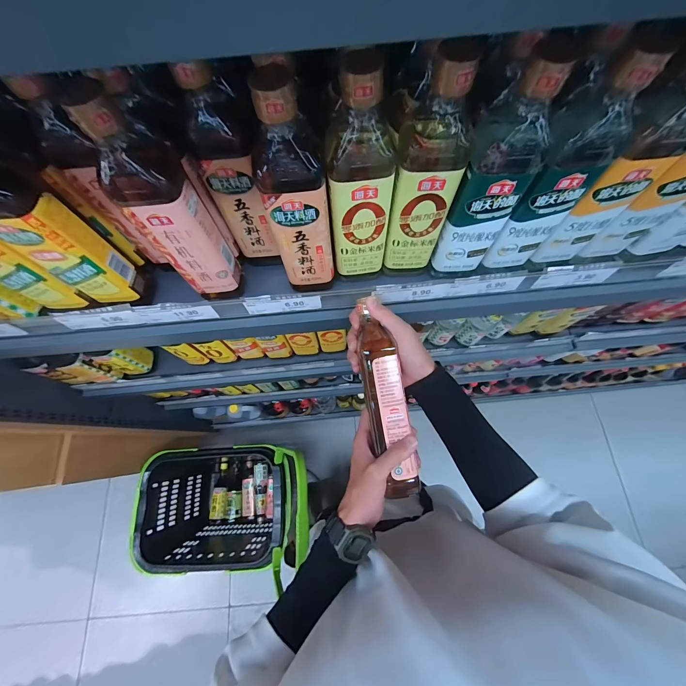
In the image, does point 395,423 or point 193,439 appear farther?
point 193,439

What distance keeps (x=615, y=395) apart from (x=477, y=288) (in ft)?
5.141

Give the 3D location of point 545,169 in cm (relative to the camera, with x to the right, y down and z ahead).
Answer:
(18.5, -15.8, 26.8)

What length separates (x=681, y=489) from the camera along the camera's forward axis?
1415 mm

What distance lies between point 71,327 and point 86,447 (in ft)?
2.235

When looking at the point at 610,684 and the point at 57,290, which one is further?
the point at 57,290

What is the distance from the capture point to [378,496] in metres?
0.335

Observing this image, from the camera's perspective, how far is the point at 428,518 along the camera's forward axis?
1.370 feet

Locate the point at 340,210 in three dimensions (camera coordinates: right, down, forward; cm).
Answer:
(-0.3, -13.5, 29.8)

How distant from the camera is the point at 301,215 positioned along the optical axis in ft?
0.935

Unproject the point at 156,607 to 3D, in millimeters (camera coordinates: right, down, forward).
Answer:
(-815, 1157, 1283)

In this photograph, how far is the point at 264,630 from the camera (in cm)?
34.0

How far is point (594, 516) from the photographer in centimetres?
32.9

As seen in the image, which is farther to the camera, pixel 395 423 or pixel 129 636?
pixel 129 636

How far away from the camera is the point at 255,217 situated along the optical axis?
34.7 cm

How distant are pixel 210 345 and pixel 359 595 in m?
0.496

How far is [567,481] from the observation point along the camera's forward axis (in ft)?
5.011

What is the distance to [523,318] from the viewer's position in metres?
0.604

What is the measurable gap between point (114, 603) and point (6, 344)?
1642mm

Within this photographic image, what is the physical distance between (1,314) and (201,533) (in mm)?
1157

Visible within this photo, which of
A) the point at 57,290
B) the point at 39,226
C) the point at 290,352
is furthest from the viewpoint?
the point at 290,352

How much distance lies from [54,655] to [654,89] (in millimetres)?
2322

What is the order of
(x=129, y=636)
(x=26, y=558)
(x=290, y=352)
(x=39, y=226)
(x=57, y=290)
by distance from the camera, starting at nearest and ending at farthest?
(x=39, y=226)
(x=57, y=290)
(x=290, y=352)
(x=129, y=636)
(x=26, y=558)
